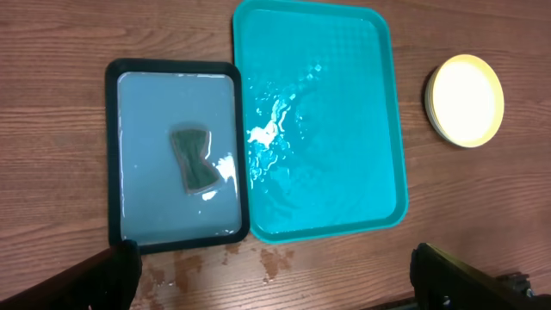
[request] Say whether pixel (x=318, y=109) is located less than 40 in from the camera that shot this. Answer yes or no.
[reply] Yes.
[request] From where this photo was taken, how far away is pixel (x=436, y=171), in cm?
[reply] ~55.5 cm.
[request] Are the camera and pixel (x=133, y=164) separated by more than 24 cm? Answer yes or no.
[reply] Yes.
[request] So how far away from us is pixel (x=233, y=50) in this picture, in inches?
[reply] ~18.5 in.
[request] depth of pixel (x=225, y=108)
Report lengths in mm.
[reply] ~449 mm.
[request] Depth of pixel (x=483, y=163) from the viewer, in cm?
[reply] ~58.9 cm.
